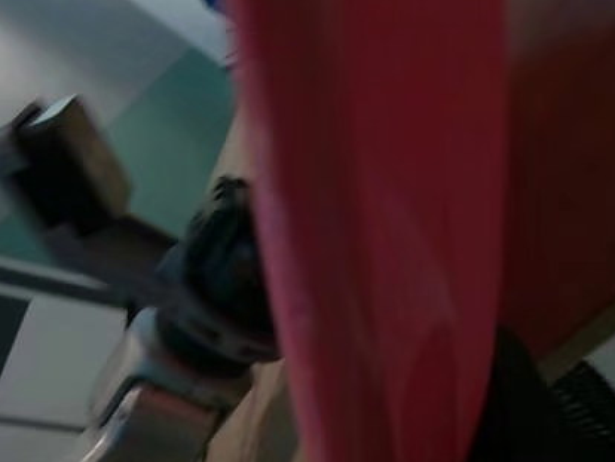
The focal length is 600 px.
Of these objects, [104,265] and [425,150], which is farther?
[104,265]

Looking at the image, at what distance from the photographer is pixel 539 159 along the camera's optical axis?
179 mm

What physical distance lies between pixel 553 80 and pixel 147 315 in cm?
17.5

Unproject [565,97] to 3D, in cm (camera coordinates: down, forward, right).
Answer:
(-4.1, 17.9, 7.9)

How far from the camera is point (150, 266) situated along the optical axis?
0.225m

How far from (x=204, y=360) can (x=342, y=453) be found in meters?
0.172

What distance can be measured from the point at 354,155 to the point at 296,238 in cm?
1.4

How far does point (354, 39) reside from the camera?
0.264ft

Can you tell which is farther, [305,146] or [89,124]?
[89,124]

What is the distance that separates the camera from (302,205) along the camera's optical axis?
0.258 feet

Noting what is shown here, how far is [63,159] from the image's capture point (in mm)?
208

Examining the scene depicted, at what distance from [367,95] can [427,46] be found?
17mm

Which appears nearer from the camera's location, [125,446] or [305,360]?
[305,360]

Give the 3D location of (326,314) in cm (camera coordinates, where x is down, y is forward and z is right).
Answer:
(1.1, 7.9, 0.3)

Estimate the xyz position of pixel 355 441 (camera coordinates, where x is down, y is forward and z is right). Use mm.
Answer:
(28, 80, 7)

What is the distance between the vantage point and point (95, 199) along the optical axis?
21.5 cm

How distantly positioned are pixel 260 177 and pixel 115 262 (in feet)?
0.504

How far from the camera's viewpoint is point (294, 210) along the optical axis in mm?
79

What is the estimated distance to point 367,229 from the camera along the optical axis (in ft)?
0.270

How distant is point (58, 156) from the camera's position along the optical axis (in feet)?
0.680
